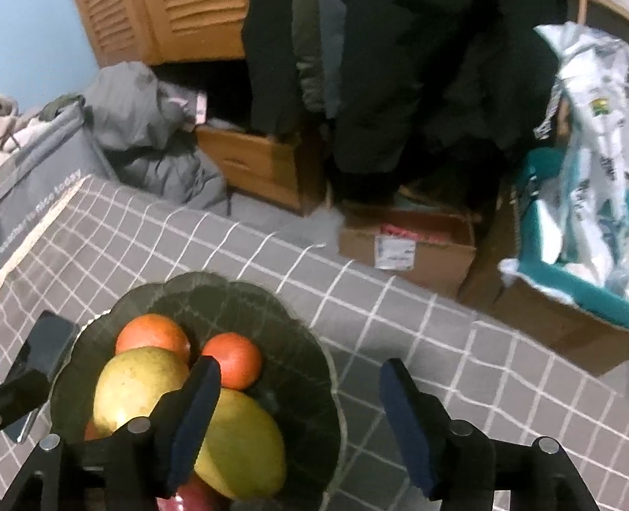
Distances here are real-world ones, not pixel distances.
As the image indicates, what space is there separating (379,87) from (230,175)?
0.599 metres

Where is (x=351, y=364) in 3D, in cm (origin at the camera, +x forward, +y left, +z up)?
(23.7, -2.9, -8.3)

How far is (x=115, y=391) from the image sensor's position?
0.461 ft

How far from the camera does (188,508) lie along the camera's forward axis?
5.25 inches

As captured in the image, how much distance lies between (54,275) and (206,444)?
0.342 metres

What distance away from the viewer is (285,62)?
0.438m

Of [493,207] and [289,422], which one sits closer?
[289,422]

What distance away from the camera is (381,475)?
173 millimetres

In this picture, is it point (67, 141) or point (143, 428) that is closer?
point (143, 428)

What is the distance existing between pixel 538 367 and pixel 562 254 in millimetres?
254

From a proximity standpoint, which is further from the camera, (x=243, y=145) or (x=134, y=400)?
(x=243, y=145)

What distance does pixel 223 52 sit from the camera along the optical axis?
1.864 ft

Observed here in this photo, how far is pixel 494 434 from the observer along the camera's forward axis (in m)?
0.178

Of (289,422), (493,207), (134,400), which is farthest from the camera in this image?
(493,207)

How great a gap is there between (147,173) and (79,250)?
1.404 feet

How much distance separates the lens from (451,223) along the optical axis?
2.068 ft

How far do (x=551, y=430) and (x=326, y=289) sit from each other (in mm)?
232

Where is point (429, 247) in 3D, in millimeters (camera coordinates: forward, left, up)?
(581, -216, 17)

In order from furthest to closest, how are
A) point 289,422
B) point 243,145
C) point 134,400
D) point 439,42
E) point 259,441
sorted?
1. point 243,145
2. point 439,42
3. point 289,422
4. point 259,441
5. point 134,400

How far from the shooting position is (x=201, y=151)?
2.763 feet

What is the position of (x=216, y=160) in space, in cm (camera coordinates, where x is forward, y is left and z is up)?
(85.0, 27.2, 27.3)

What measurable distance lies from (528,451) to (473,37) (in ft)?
1.611

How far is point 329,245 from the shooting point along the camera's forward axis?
2.631ft
